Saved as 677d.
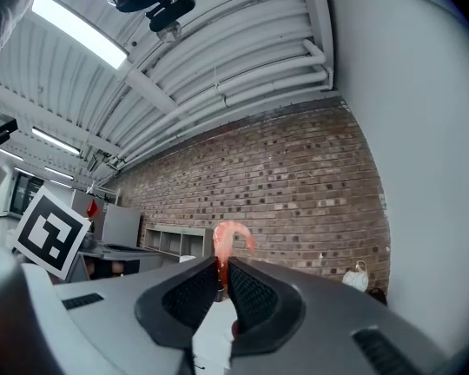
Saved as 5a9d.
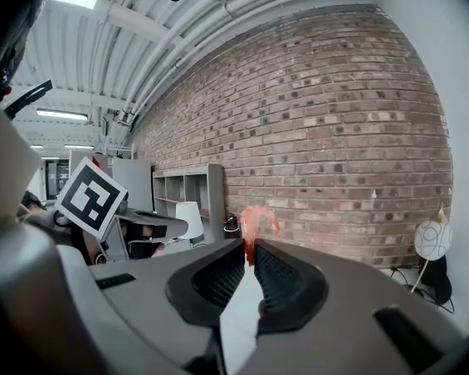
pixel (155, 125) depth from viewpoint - 159.9 cm
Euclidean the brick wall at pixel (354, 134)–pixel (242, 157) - 61.1 cm
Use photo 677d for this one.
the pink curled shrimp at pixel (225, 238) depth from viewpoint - 11.6 cm
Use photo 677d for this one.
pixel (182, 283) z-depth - 6.0 cm
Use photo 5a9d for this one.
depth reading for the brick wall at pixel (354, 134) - 38.7 cm
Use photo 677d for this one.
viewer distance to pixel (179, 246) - 119.1 cm
